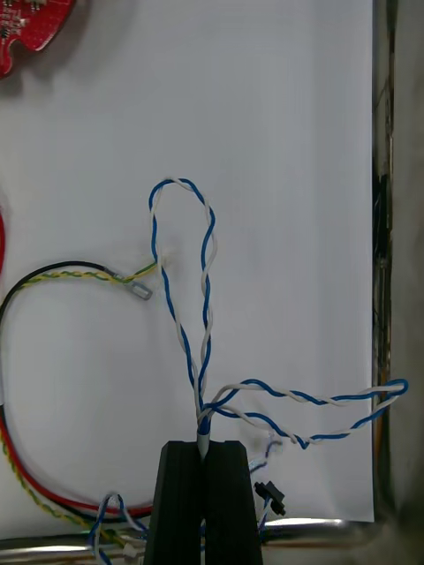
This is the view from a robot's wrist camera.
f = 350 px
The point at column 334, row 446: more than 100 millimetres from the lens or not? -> Yes.
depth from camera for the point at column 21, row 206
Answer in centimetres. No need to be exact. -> It's roughly 14 centimetres from the lens.
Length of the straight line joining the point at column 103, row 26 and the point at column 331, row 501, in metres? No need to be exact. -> My estimate is 0.23 metres.
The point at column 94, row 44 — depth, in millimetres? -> Looks like 134 millimetres.
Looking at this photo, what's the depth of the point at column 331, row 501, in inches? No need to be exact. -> Depth: 7 inches.
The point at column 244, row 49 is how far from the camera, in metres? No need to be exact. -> Looks like 0.14 metres.
